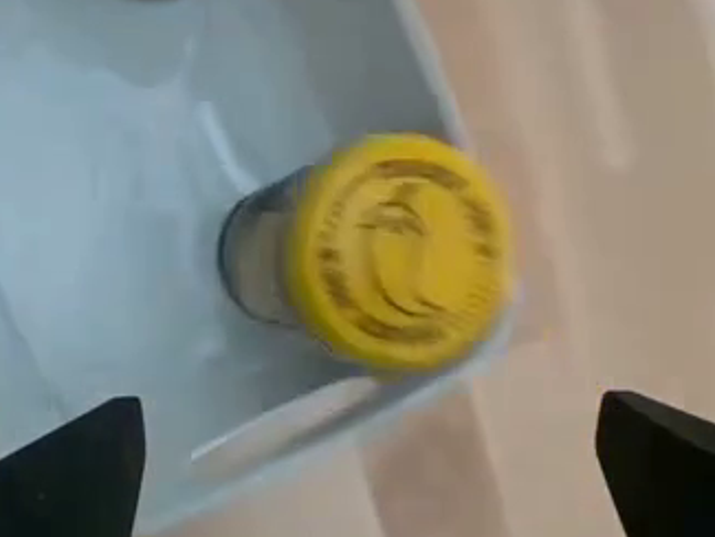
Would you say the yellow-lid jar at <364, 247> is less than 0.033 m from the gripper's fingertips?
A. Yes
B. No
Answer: B. No
